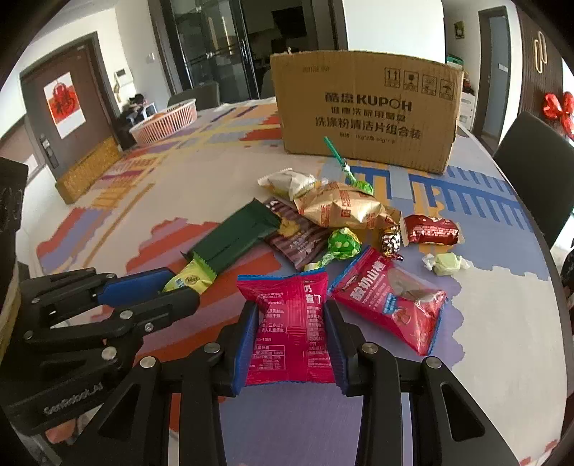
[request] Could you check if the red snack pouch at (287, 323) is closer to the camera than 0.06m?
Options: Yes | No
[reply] No
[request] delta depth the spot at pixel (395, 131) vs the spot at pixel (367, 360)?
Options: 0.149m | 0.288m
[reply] 0.149m
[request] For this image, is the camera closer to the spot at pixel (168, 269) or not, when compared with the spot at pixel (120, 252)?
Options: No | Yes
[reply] Yes
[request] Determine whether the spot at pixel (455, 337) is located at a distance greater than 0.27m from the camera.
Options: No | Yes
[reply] No
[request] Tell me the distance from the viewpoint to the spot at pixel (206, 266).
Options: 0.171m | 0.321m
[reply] 0.171m
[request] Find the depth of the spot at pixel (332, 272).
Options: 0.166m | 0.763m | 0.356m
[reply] 0.166m
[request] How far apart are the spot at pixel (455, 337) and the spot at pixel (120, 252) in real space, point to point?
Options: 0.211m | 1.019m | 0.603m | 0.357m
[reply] 0.357m
